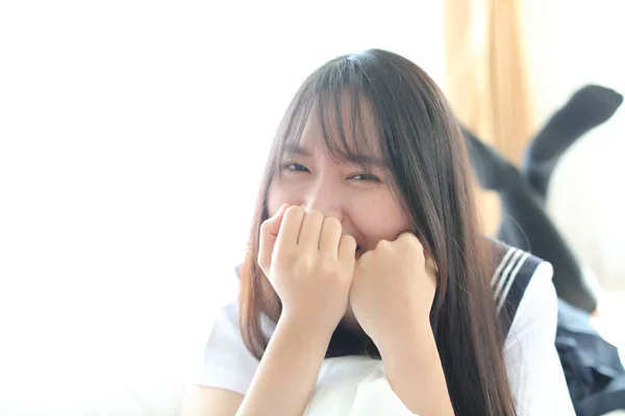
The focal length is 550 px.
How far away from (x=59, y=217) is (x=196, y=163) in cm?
22

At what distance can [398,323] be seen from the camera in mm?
592

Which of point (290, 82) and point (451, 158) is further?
point (290, 82)

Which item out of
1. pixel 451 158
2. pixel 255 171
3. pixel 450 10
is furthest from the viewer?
pixel 450 10

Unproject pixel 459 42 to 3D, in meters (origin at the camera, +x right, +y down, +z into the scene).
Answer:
(0.33, -0.38, 1.25)

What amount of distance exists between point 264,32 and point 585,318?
0.77 m

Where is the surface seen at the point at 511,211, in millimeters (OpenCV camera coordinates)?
(411, 8, 1138)

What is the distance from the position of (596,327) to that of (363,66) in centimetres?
71

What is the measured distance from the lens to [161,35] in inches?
33.8

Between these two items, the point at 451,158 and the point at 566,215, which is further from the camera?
the point at 566,215

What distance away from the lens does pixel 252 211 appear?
0.84 metres

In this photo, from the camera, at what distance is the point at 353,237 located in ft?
2.21

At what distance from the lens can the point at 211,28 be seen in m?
0.91

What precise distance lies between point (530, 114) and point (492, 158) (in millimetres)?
398

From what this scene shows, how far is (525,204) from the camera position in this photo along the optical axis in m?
1.13

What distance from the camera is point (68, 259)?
0.76 m

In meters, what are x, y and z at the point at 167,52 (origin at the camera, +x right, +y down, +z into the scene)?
(-0.23, -0.24, 0.86)

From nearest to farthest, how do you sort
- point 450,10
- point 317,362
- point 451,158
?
point 317,362
point 451,158
point 450,10

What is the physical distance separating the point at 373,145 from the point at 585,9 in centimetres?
104

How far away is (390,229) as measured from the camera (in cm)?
67

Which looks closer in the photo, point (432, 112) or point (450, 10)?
point (432, 112)

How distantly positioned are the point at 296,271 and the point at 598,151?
1120mm

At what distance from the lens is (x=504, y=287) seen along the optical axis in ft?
2.59
